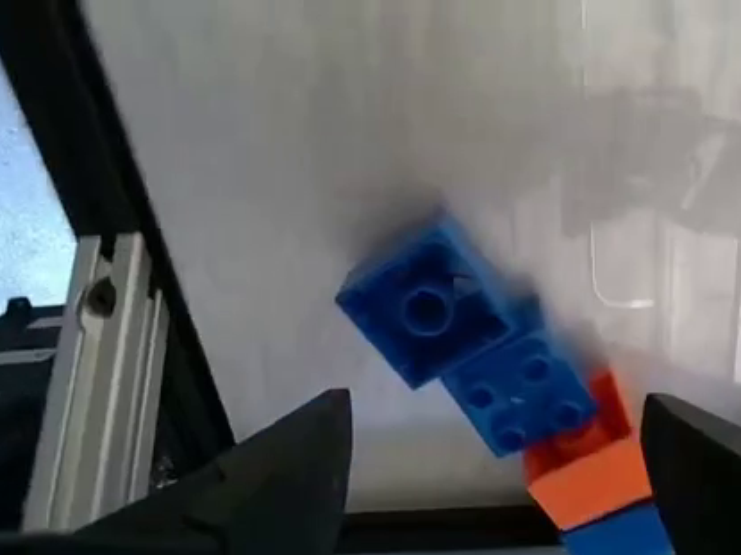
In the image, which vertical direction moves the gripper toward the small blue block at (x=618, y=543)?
Down.

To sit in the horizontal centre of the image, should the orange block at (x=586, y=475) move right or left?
Left.

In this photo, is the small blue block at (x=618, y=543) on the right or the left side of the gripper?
Right.

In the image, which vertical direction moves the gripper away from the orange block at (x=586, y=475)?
Up.

